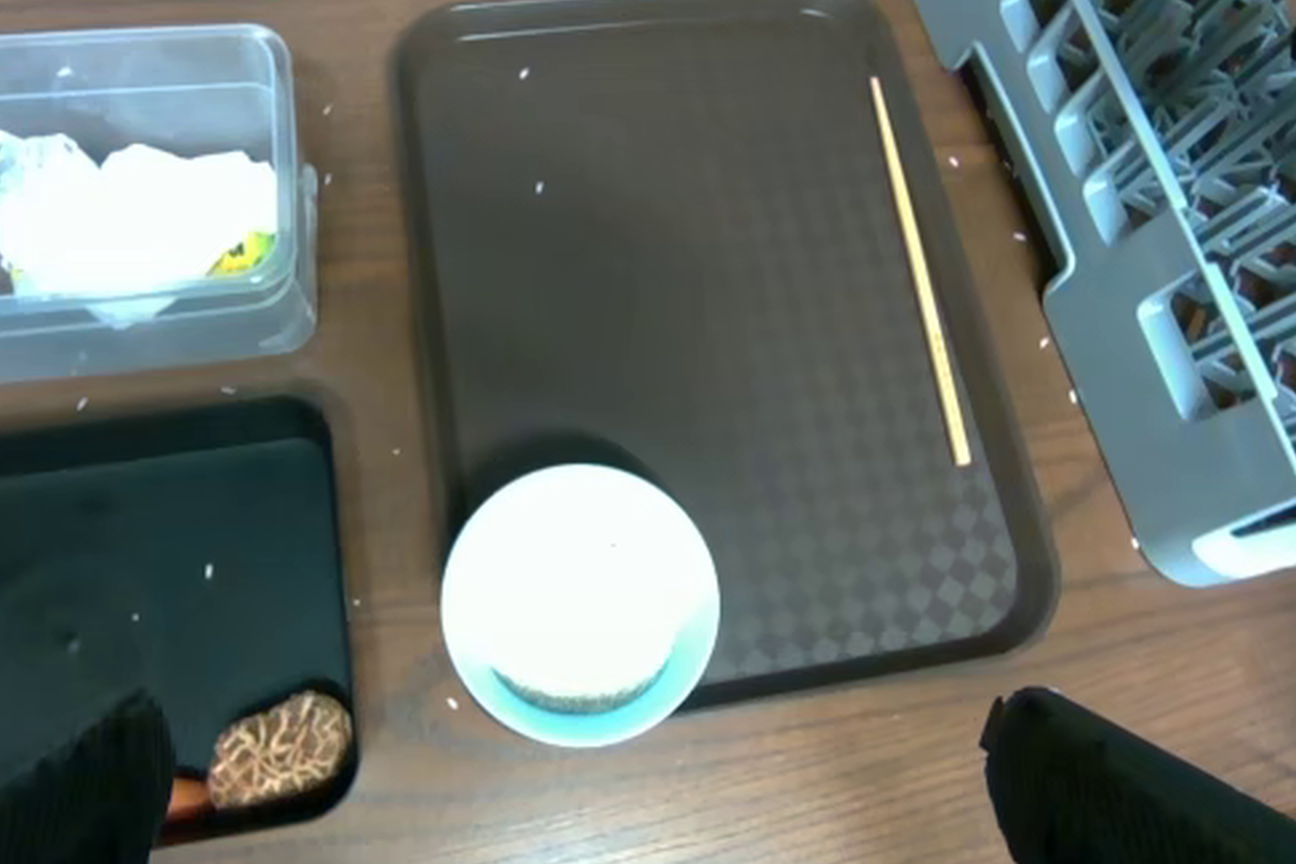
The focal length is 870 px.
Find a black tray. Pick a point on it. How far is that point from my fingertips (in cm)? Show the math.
Where the fingertips would meet: at (577, 737), depth ≈ 9.5 cm
Black tray: at (670, 326), depth ≈ 46.6 cm
Ahead = object depth - fingertip depth = 46.6 - 9.5 = 37.1 cm
Right of the fingertips ≈ 4.7 cm
Down from the fingertips ≈ -9.0 cm
Straight-line distance = √(ahead² + right² + down²) = √(37.1² + 4.7² + (-9.0)²) = 38.5 cm
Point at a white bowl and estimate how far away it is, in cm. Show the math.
Location: (582, 534)
Edges: (581, 465), (581, 745)
Span in the image = 745 - 465 = 280 px
True span ≈ 12.1 cm
Distance from the camera = focal length × true span / span in the image = 870 × 12.1 / 280 = 37.6 cm
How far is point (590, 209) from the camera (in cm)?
48.4
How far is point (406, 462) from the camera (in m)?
0.436
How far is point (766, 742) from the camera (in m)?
0.409
